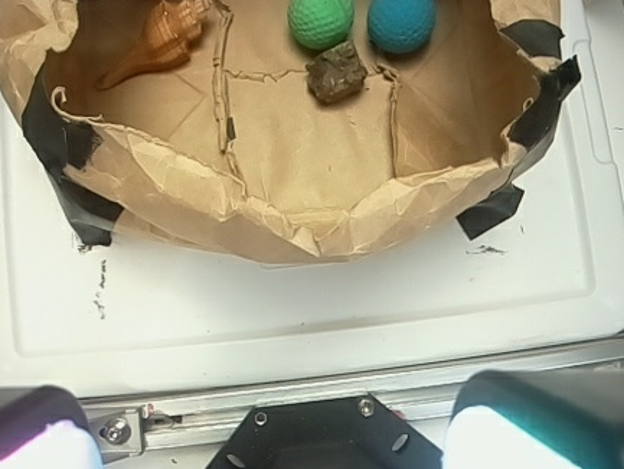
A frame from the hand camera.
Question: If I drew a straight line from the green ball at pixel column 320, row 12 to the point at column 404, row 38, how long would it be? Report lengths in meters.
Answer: 0.053

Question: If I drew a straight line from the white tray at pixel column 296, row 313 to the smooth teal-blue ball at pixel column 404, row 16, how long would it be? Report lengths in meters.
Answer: 0.191

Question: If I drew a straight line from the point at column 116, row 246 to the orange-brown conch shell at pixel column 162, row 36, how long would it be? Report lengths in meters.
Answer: 0.132

